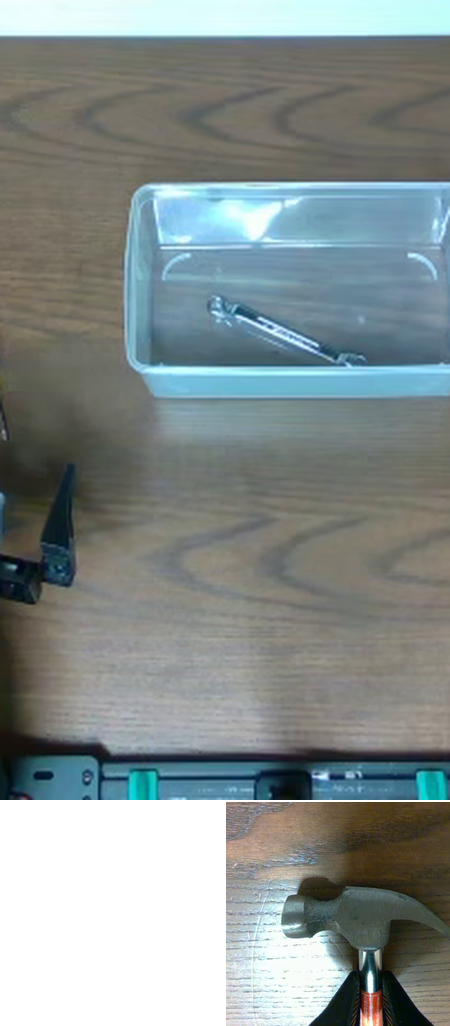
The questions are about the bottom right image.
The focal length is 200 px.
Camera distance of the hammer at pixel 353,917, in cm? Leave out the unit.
7.3

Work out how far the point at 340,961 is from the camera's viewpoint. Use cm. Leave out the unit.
9.6

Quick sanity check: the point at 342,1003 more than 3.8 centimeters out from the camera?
Yes.

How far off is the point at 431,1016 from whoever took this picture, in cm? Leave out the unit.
10.0

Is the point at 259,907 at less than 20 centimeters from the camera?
Yes.

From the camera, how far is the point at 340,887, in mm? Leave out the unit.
83

